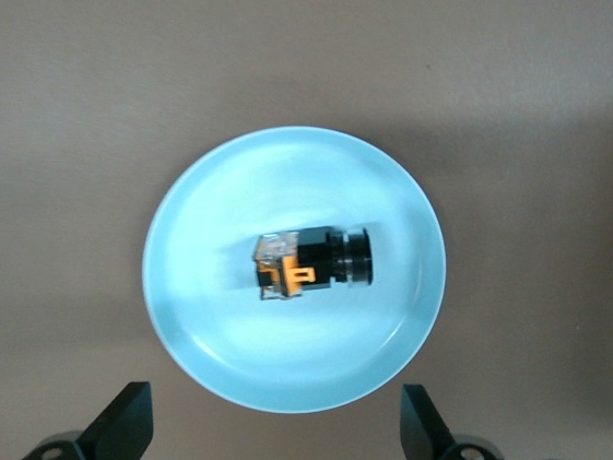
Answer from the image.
Is the light blue plate at (279, 353) more in the foreground than the orange switch at (310, 262)? Answer yes or no. No
Along the viewing direction, how far away is the spot at (40, 142) (centimeters)? About 25.2 centimeters
How far is the spot at (414, 144) from me, looking through this camera (centimeters)? About 27.0 centimeters
which one is more distant the spot at (287, 330) or the spot at (262, 270) The spot at (287, 330)
The spot at (226, 303): less than 40 centimeters from camera? Answer yes or no. Yes
I'd like the distance from the camera to the spot at (1, 416). Use centimeters. About 28.9 centimeters
